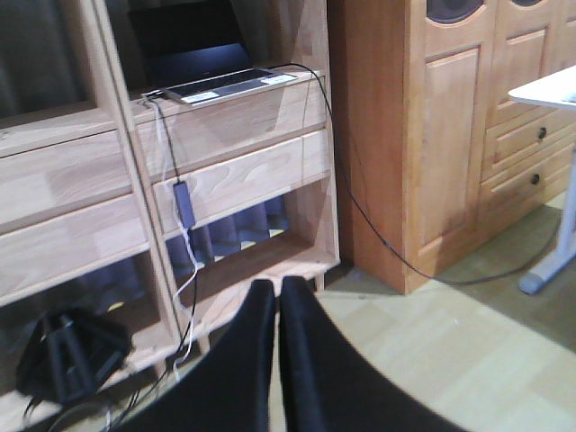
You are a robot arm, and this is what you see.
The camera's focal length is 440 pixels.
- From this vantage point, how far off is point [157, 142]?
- 1.05 metres.
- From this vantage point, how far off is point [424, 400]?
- 1.17 metres.
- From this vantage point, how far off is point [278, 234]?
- 1.79 metres.
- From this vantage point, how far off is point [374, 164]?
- 1.43 metres.
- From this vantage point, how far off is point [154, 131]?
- 1.04 metres.
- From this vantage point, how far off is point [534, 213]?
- 1.92 metres.
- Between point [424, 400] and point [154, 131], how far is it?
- 0.96 metres.
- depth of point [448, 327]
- 1.39 metres.
